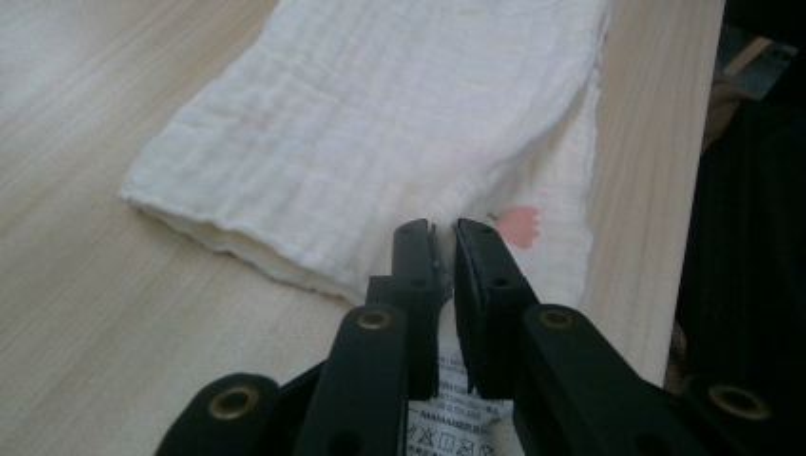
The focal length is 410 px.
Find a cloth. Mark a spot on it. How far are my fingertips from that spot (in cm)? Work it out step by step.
Where the fingertips would meet: at (438, 255), depth: about 11.4 cm
Cloth: at (381, 122), depth: about 14.6 cm
Forward = object depth - fingertip depth = 14.6 - 11.4 = 3.2 cm
Right of the fingertips: about -1.7 cm
Down from the fingertips: about -4.5 cm
Total distance = sqrt(forward^2 + right^2 + down^2) = sqrt(3.2^2 + (-1.7)^2 + (-4.5)^2) = 5.8 cm
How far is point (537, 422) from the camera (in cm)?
6.5
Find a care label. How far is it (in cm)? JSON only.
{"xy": [457, 422], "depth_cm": 8.8}
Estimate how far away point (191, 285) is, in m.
0.12
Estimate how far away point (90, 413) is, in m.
0.10
